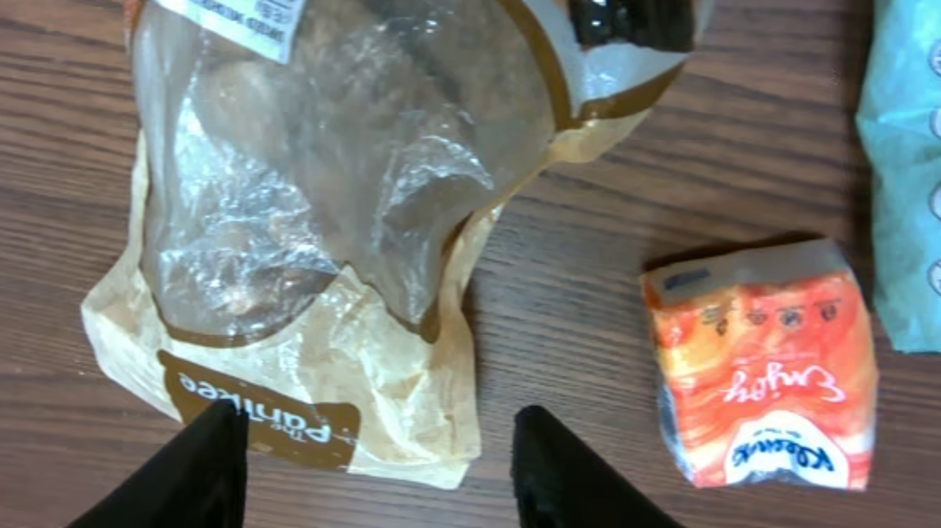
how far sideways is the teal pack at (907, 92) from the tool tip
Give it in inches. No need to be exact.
right 5 inches
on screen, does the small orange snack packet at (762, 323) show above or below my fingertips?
above
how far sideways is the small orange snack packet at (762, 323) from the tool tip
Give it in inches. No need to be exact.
right 4 inches
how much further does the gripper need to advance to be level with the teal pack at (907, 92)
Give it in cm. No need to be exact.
6 centimetres
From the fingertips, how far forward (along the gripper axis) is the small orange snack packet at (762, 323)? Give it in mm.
51 millimetres
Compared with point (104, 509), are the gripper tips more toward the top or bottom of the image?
top
